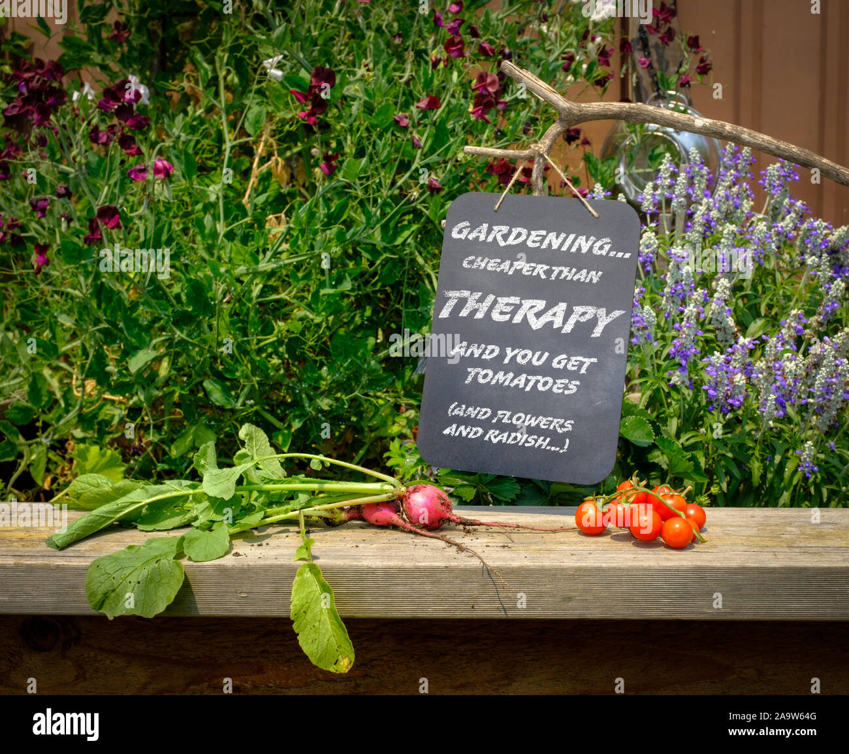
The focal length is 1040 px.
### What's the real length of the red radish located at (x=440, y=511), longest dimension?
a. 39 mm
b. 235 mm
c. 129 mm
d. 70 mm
c

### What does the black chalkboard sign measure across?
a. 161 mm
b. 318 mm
a

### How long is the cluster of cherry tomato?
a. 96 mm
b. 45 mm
a

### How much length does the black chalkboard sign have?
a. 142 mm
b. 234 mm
b

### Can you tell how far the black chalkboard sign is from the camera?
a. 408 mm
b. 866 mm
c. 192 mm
b

